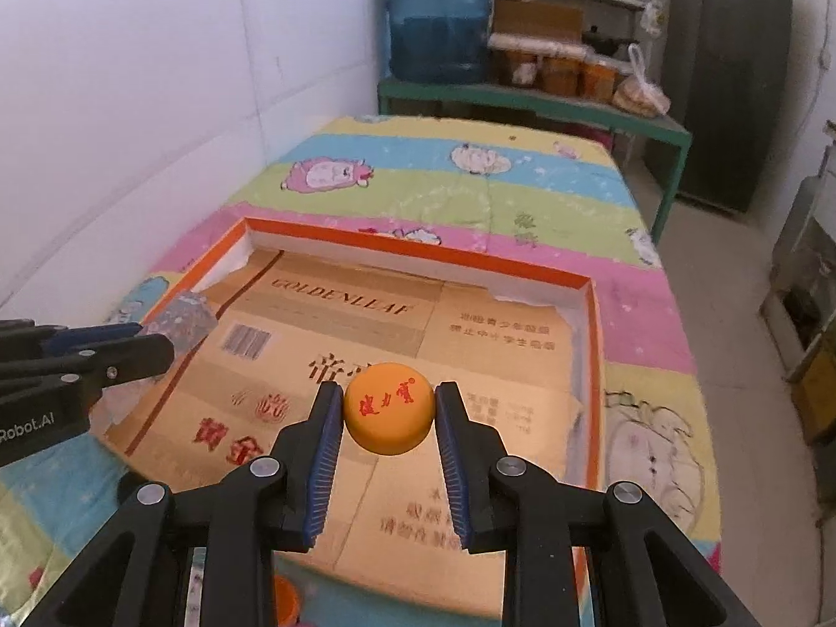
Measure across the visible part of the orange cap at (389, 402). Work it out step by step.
True size ≈ 3.1 cm
Edges: (389, 362), (389, 456)
Apparent size = 456 − 362 = 94 px
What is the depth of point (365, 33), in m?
0.73
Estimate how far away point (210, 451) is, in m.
0.20
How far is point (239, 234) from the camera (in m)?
0.33
